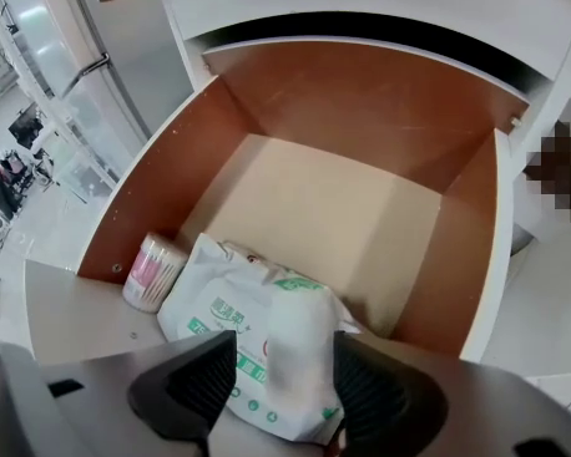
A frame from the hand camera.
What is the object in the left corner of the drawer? It is a small clear round tub of cotton swabs with a pink label.
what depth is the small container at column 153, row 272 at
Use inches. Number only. 6.7
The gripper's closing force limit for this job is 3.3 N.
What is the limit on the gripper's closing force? The closing force limit is 3.3 N.
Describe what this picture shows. A gripper with two black fingers is over an open drawer that holds a white and green soft pack and a small clear tub of cotton swabs.
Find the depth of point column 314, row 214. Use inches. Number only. 7.8
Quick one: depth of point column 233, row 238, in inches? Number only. 8.3
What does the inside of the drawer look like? It has a plain beige bottom and reddish-brown sides.
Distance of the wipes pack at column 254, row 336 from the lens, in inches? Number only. 5.1
